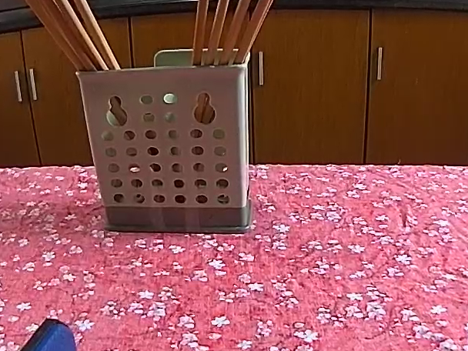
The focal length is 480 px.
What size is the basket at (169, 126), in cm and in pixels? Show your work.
Actual size ~ 15.5 cm
Edge pixels: (162, 53), (166, 231)
Size in the image = sqrt((166 - 162)**2 + (231 - 53)**2) = 178 px
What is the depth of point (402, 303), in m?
0.314
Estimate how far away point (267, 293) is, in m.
0.328
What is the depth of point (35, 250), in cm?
37.2
